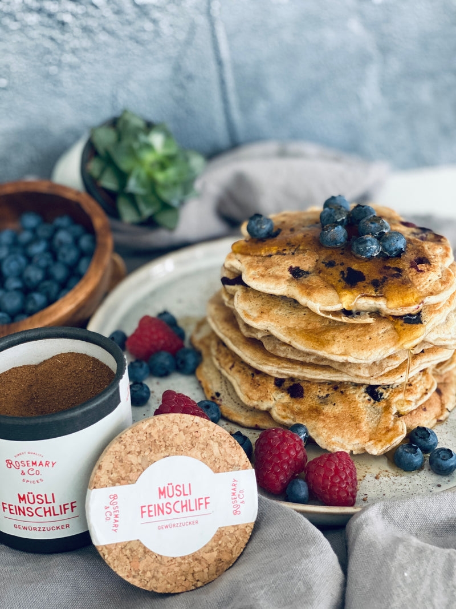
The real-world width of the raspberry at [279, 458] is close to 0.021 m.
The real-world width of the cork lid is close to 0.068 m.
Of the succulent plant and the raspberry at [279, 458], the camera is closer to the raspberry.
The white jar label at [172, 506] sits 0.323 m from the camera.
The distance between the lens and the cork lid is 0.323 m.
